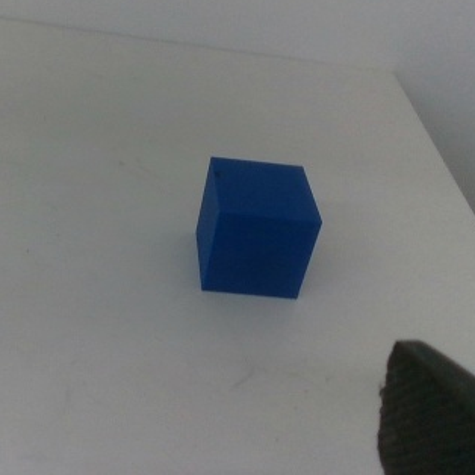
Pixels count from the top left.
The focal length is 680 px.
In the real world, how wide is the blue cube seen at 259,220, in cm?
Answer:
6.2 cm.
